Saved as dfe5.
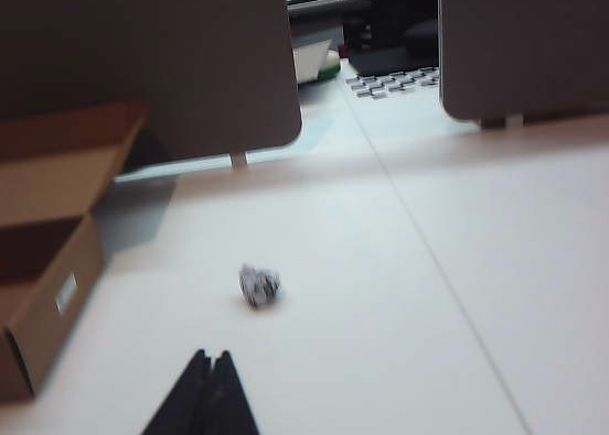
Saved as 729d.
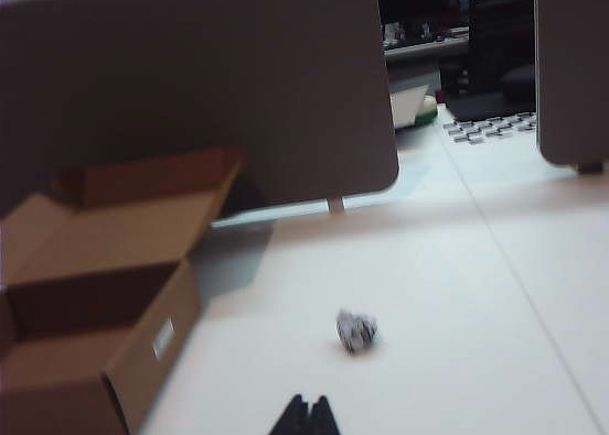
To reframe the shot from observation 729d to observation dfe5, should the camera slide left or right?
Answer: right
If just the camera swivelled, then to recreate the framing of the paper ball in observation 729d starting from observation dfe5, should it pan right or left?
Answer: left
